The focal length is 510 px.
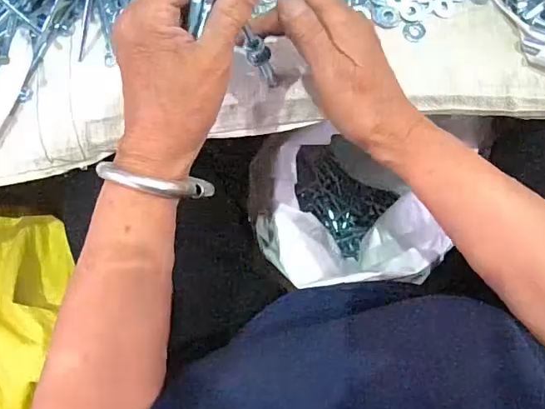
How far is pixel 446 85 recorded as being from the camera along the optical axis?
397 mm

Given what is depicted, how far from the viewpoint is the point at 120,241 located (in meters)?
0.288

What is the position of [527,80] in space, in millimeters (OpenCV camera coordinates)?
(209, -110, 382)

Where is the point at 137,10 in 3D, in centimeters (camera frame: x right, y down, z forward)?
(-7.2, -10.9, 26.3)

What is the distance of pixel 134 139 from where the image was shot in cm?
28.9

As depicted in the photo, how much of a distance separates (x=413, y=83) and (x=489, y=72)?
0.214 feet

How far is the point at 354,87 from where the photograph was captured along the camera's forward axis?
30.6 centimetres

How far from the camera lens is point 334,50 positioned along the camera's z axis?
302 millimetres

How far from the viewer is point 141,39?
10.45 inches

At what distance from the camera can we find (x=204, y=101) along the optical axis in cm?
28.2

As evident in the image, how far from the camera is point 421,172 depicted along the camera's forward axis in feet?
1.066

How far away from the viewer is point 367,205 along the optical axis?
848mm

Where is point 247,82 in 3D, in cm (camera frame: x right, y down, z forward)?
(-2.0, -10.0, 41.2)
